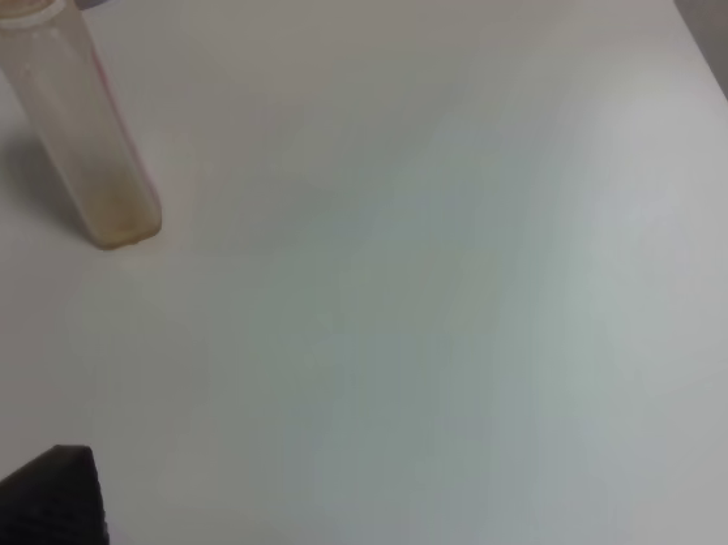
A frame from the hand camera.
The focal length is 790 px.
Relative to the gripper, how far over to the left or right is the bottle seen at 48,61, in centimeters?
That's 16.1 centimeters to the left.

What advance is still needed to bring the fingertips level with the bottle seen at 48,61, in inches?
Something like 11.1 inches.

